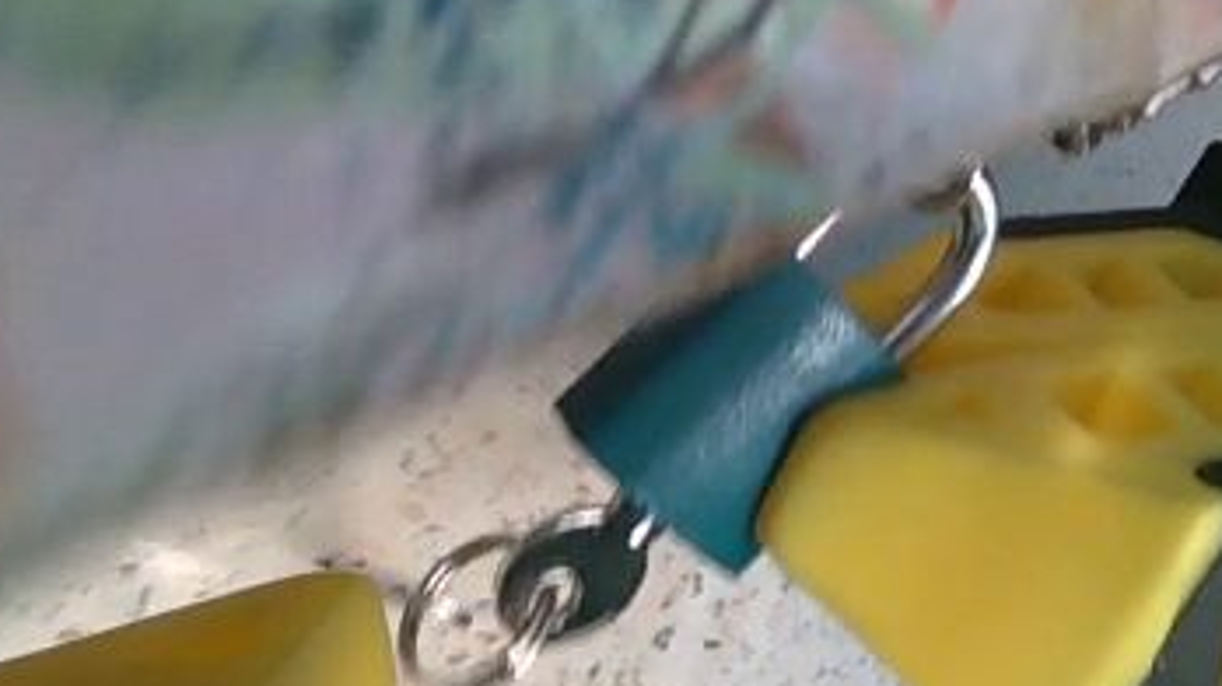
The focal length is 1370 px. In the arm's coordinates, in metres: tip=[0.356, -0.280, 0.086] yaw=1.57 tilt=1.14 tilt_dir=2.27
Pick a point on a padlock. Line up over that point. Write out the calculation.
Padlock: pixel (719, 404)
Spot straight below the gripper: (169, 557)
Gap right in the image ≈ 0.011 m
Gap up in the image ≈ 0.015 m
Image right, in the arm's axes = (cos(yaw), sin(yaw)) = (cos(1.57), sin(1.57)) = (0.001, 1.000)
Image up, in the arm's axes = (-sin(yaw), cos(yaw)) = (-1.000, 0.001)
Move = gap right × image right + gap up × image up = 0.011 × (0.001, 1.000) + 0.015 × (-1.000, 0.001) = (-0.015, 0.011) m
Goal = tip + move = (0.356, -0.280) + (-0.015, 0.011) = (0.341, -0.269) m
Length of the move = √((-0.015)² + 0.011²) = 0.019 m
Already lined up (within 0.02 m)? 0.019 < 0.02, so yes
